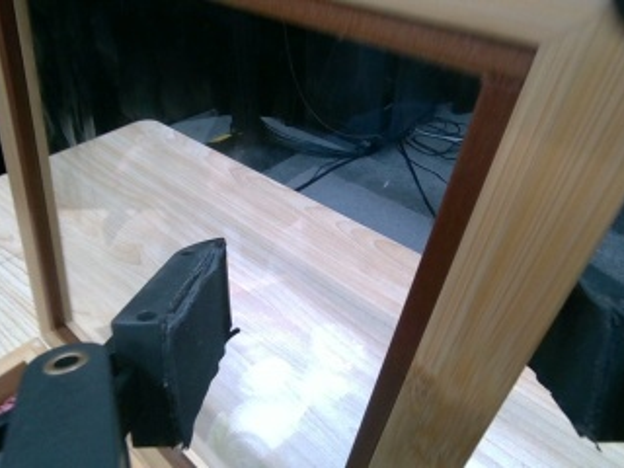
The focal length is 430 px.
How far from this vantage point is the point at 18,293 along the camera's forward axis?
38.1cm

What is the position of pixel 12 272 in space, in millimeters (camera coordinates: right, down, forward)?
(-277, 35, 401)

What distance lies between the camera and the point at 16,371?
247mm

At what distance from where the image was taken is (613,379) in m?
0.070

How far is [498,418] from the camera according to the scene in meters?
0.297

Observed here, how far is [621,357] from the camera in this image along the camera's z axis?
0.069 m

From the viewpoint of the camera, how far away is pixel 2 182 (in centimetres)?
50.9

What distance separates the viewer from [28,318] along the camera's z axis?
0.361 metres

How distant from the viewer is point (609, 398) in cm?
7.1

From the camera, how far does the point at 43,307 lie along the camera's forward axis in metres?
0.244
